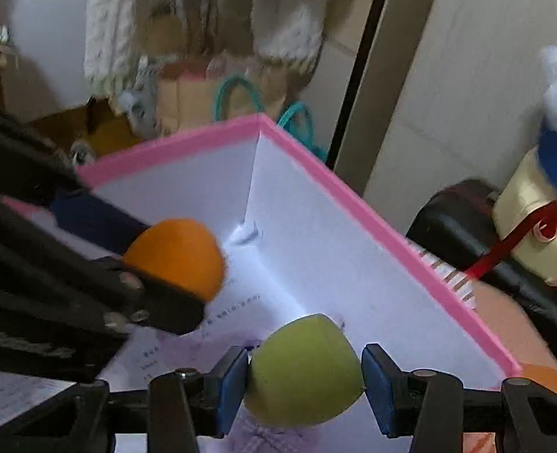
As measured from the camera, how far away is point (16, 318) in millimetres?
69

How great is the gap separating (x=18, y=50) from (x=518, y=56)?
4.512 feet

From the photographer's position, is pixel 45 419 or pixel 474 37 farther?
pixel 474 37

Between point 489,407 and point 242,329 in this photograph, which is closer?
point 489,407

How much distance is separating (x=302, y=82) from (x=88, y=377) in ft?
3.797

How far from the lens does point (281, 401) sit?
0.122 metres

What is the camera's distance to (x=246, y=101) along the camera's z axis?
0.996 m

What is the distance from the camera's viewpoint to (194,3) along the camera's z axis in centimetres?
125.3

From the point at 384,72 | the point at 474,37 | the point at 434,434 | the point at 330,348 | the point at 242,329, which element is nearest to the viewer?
the point at 434,434

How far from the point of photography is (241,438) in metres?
0.222

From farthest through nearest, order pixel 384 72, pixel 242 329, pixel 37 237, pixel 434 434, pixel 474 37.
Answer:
pixel 384 72, pixel 474 37, pixel 242 329, pixel 37 237, pixel 434 434

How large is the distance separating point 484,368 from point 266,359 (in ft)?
0.357

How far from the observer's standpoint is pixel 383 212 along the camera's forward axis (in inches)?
39.41

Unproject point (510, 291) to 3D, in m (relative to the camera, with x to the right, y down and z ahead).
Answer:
(0.347, 0.093, 0.574)

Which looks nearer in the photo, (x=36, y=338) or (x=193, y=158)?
(x=36, y=338)

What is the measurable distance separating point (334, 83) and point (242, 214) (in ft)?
2.871

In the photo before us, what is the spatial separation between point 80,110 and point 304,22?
2.973 feet

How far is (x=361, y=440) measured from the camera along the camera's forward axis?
22.9 centimetres

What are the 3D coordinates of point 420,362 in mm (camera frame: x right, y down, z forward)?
(74, 71, 209)

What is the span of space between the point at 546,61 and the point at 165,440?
1.719 ft

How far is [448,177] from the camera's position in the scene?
0.833 metres

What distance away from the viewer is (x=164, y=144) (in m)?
0.226

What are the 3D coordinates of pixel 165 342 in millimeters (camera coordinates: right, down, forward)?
(-72, 72, 258)
